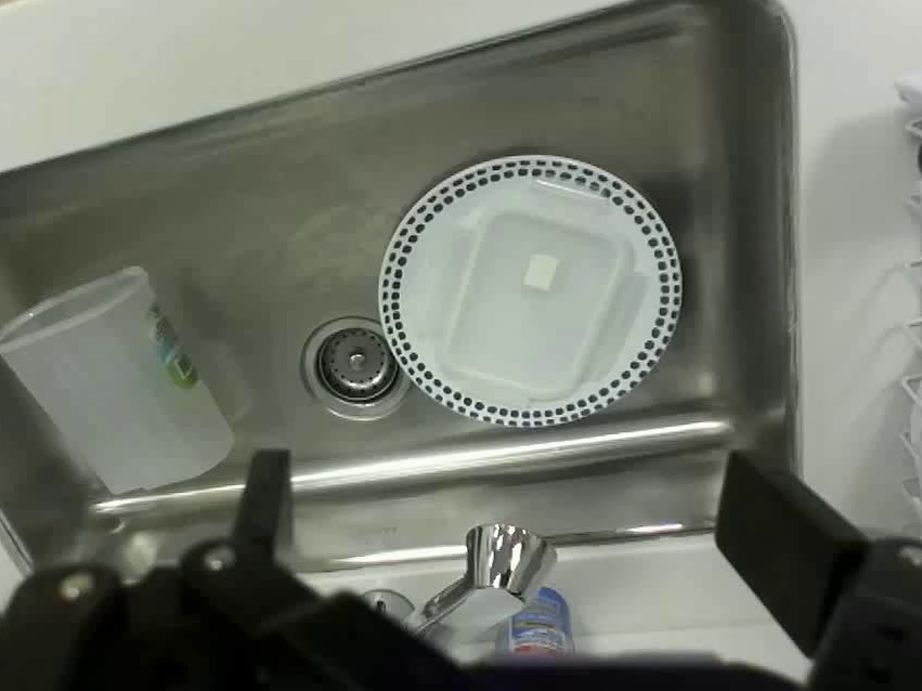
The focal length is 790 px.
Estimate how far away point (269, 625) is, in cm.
9.4
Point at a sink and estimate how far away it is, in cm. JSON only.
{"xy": [261, 259], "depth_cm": 76.4}
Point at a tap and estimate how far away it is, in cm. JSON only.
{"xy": [505, 561], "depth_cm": 49.7}
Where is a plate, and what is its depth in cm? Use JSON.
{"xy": [402, 291], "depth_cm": 75.0}
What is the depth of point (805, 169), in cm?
51.7
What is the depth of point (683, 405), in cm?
75.9
